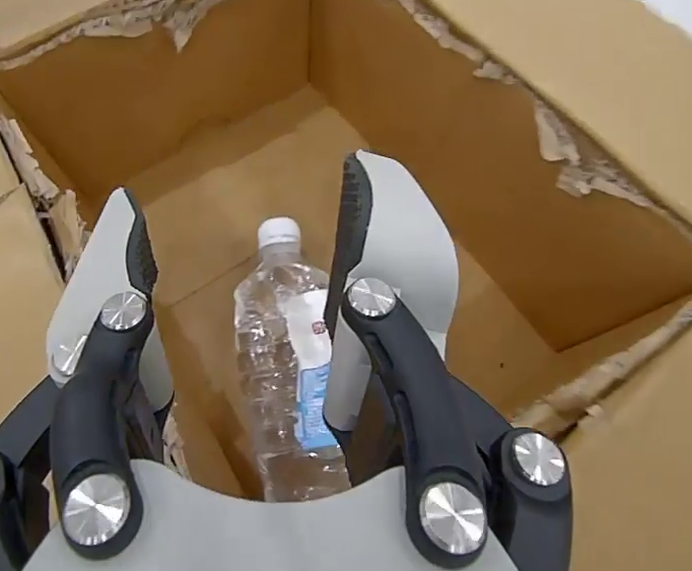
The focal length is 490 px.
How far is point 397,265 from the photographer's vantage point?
0.09 meters

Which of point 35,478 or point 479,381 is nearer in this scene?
point 35,478

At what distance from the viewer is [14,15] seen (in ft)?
0.78

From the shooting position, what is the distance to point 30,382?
0.17 m

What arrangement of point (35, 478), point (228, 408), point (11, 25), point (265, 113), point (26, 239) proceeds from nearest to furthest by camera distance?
point (35, 478) → point (26, 239) → point (11, 25) → point (228, 408) → point (265, 113)

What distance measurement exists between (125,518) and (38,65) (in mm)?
270

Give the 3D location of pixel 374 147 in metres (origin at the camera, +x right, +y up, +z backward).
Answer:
(0.020, 0.110, -0.394)

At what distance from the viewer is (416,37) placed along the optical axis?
0.27 metres

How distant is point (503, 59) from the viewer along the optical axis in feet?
0.76

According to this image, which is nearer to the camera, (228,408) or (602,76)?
(602,76)

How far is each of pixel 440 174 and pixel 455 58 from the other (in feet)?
0.32

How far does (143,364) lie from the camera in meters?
0.08

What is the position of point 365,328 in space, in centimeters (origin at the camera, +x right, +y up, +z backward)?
(0.2, -0.7, -8.1)

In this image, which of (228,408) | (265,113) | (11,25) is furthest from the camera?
(265,113)

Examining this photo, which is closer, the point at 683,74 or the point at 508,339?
the point at 683,74

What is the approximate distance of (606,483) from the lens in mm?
179

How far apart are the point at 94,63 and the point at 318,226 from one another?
19.2 cm

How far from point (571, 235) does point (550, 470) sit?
0.709ft

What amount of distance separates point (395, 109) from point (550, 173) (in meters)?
0.13

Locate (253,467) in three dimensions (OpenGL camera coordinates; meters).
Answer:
(-0.060, -0.111, -0.321)

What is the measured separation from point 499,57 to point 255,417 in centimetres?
23.6

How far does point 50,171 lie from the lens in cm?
25.3

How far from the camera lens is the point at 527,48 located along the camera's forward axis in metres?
0.23
